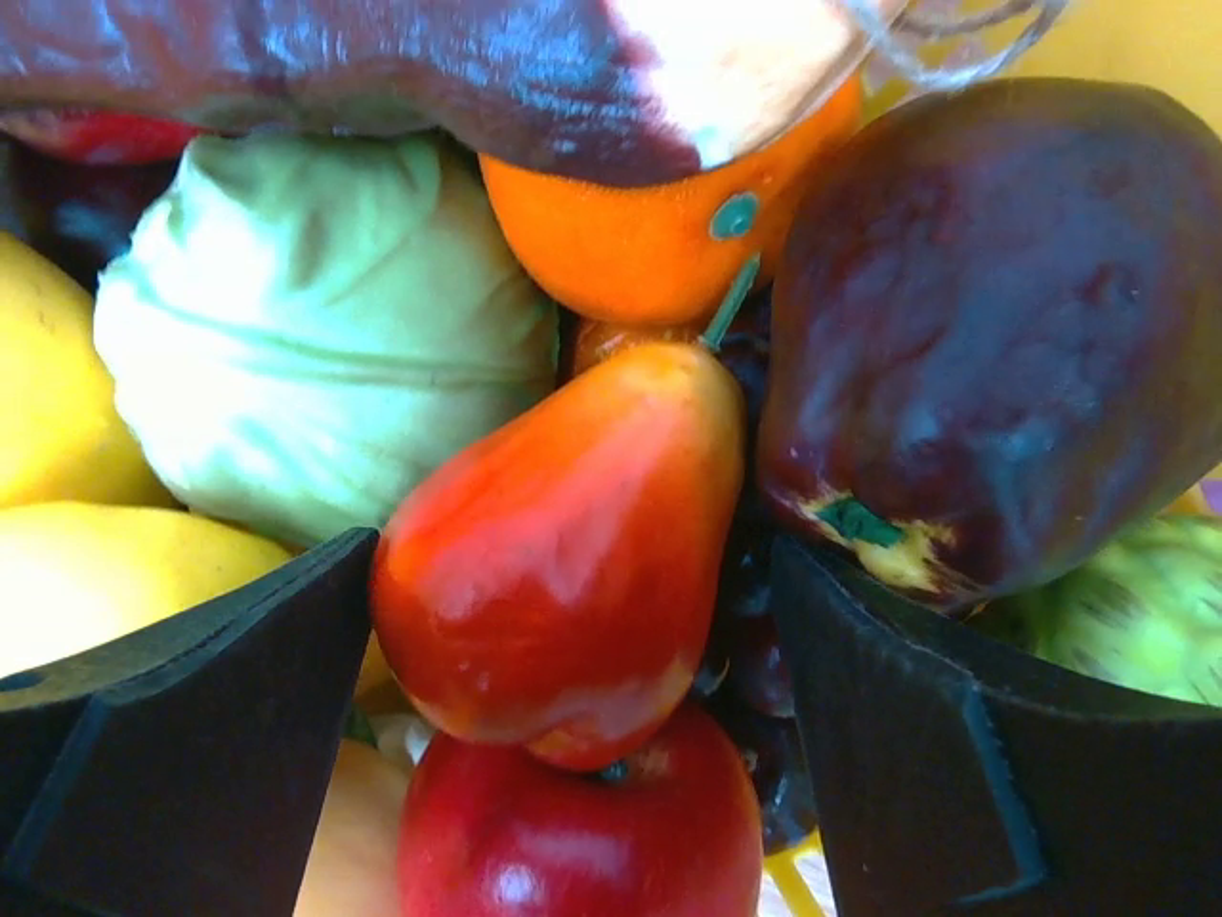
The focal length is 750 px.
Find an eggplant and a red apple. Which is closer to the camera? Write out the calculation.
Eggplant: pixel (995, 383), depth: about 9.7 cm
Red apple: pixel (506, 835), depth: about 14.0 cm
Compare the depths: 9.7 < 14.0
Answer: eggplant
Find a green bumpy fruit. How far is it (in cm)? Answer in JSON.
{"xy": [1131, 619], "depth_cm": 11.4}
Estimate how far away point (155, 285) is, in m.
0.136
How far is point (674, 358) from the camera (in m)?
0.134
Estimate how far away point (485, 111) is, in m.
0.104
